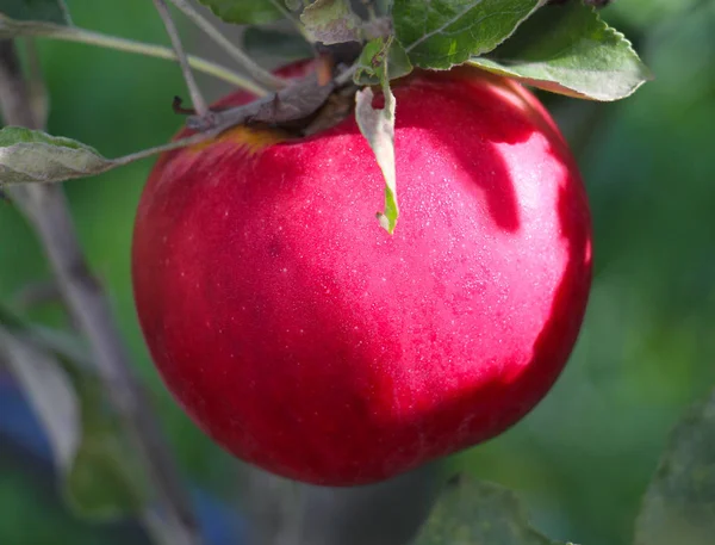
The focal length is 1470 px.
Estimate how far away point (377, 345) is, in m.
0.24
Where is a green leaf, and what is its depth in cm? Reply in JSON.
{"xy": [381, 131], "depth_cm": 22.4}
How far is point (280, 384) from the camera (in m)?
0.25
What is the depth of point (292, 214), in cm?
24.2
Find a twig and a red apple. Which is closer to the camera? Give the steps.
Twig: at (140, 49), depth ≈ 26.5 cm
Red apple: at (368, 295), depth ≈ 24.0 cm
Depths: 24.0 < 26.5
Answer: red apple
